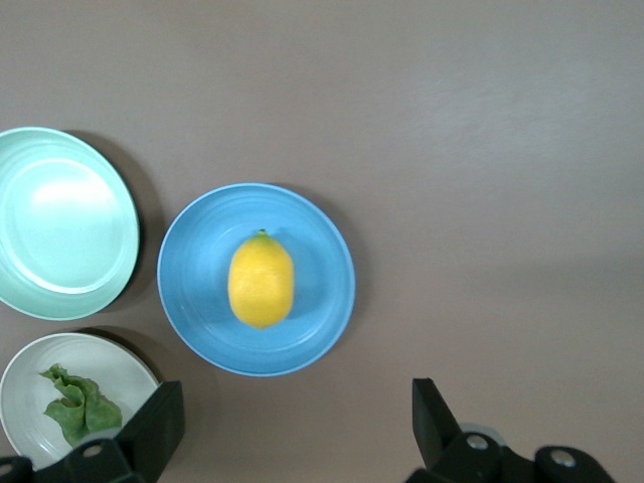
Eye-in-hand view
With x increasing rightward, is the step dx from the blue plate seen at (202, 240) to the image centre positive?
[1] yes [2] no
[1] yes
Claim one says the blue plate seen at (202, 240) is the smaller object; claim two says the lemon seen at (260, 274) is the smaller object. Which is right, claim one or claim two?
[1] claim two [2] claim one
[1] claim two
